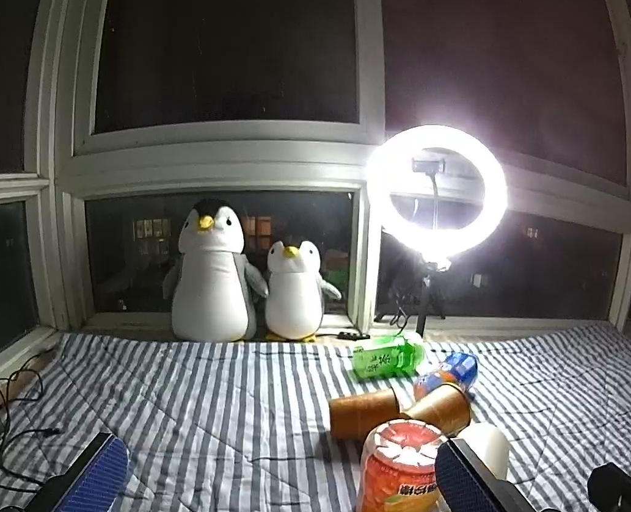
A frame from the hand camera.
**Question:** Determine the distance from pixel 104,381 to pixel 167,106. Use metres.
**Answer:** 0.603 m

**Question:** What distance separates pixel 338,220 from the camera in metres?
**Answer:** Its depth is about 0.879 m.

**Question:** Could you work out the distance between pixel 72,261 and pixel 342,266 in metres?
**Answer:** 0.663 m

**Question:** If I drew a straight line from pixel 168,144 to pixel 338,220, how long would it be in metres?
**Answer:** roughly 0.419 m

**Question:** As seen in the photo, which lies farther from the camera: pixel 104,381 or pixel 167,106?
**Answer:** Pixel 167,106 is the more distant one.

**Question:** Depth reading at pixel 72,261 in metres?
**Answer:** 0.790 m, roughly.

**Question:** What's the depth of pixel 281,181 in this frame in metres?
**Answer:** The camera is 0.799 m from pixel 281,181.

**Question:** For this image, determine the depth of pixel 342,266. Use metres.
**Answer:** It's 0.900 m away.

